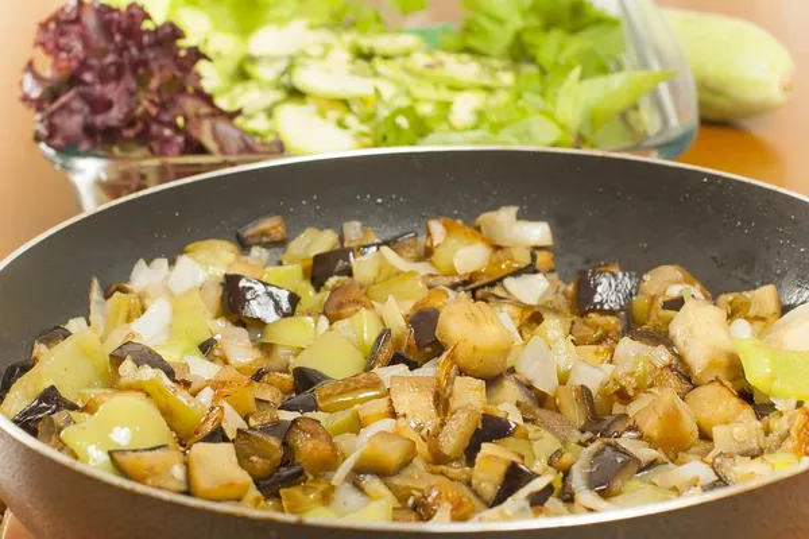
distance from the diced eggplant @ (475, 337) to the chopped onion @ (514, 229) is roughly 3.4 inches
The chopped onion @ (514, 229) appears at a camera distance of 20.7 inches.
Along the camera's viewing axis, the spot at pixel (97, 181) is 25.9 inches out.
